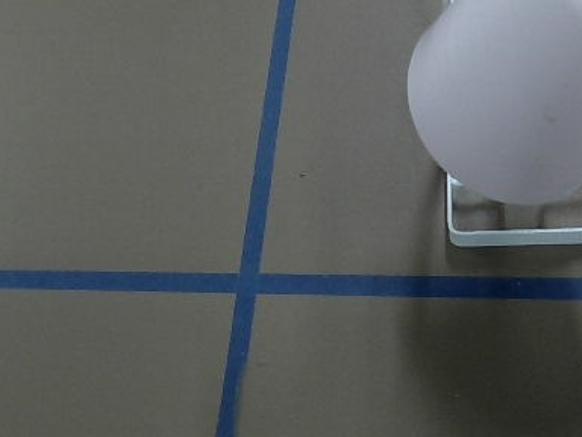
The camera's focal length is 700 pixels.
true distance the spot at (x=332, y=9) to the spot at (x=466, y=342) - 0.20 metres
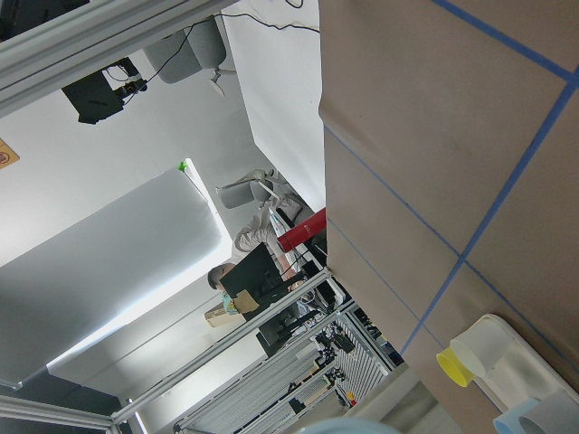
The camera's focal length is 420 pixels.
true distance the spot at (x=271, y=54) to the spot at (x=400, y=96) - 0.68 metres
